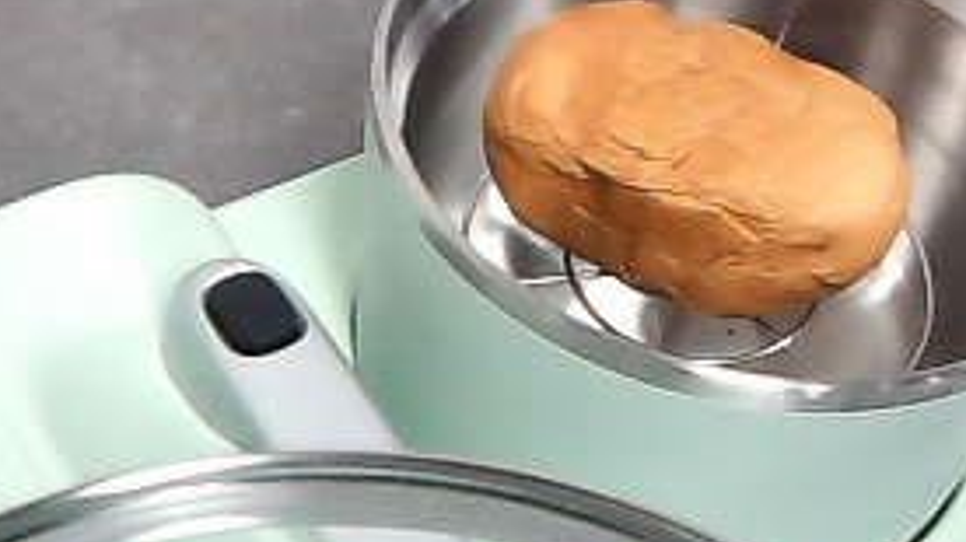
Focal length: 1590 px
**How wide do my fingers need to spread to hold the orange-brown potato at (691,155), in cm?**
5.9 cm or so.

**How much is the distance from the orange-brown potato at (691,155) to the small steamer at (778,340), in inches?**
Roughly 2.3 in in a straight line.

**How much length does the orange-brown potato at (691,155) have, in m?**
Somewhere around 0.091 m.

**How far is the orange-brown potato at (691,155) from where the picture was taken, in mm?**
I'd estimate 330 mm.

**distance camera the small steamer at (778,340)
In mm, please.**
The depth is 366 mm.

